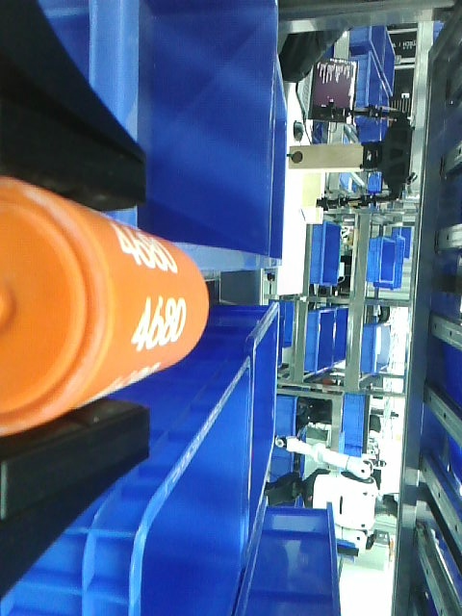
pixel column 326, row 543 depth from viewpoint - 97.8cm
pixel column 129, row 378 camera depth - 11.1cm
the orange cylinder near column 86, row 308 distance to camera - 8.3cm
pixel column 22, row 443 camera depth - 7.4cm
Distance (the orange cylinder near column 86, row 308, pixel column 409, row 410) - 101.1cm
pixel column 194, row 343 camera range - 14.8cm
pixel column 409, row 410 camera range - 100.2cm
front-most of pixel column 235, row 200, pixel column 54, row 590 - pixel column 54, row 590
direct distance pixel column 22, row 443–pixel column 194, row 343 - 7.6cm
